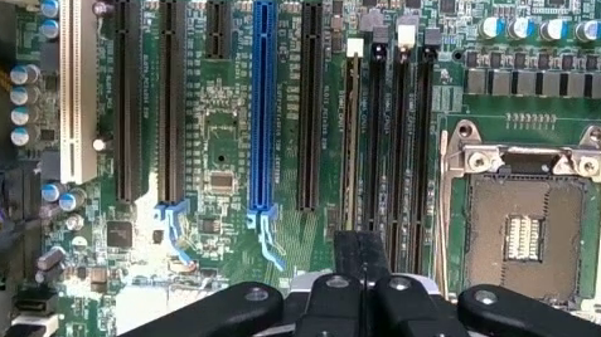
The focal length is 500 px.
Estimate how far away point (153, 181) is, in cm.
22.2
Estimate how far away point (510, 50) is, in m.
0.211
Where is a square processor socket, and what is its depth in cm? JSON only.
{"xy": [526, 218], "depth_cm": 21.4}
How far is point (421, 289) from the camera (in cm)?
10.9
